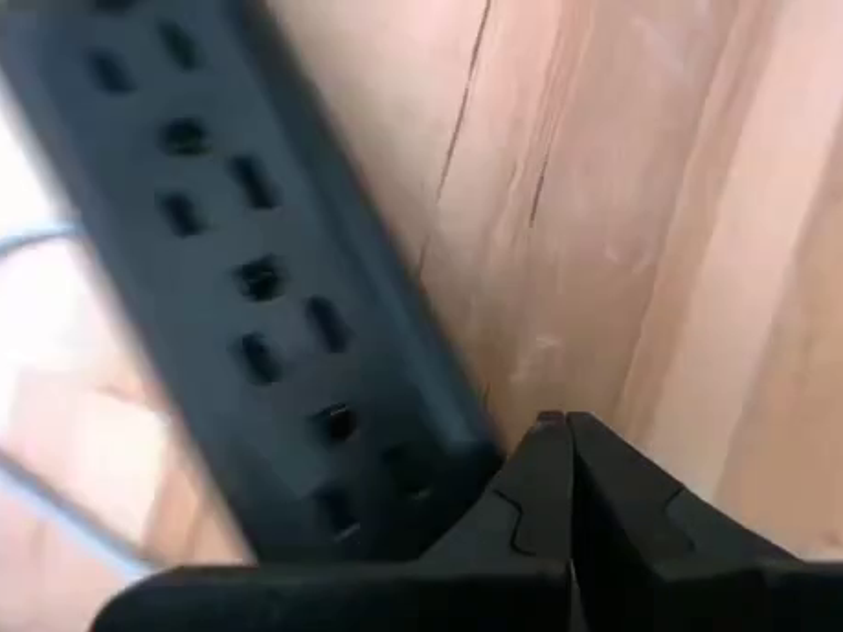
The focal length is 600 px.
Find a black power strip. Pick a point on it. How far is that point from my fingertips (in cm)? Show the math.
Where the fingertips would meet: pixel (567, 440), depth ≈ 11.0 cm
Black power strip: pixel (325, 397), depth ≈ 10.5 cm
Forward = object depth - fingertip depth = 10.5 - 11.0 = -0.5 cm
Right of the fingertips ≈ -4.3 cm
Down from the fingertips ≈ -0.8 cm
Straight-line distance = √(forward² + right² + down²) = √((-0.5)² + (-4.3)² + (-0.8)²) = 4.4 cm
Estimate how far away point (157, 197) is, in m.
0.10
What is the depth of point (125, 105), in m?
0.10
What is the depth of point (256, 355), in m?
0.11
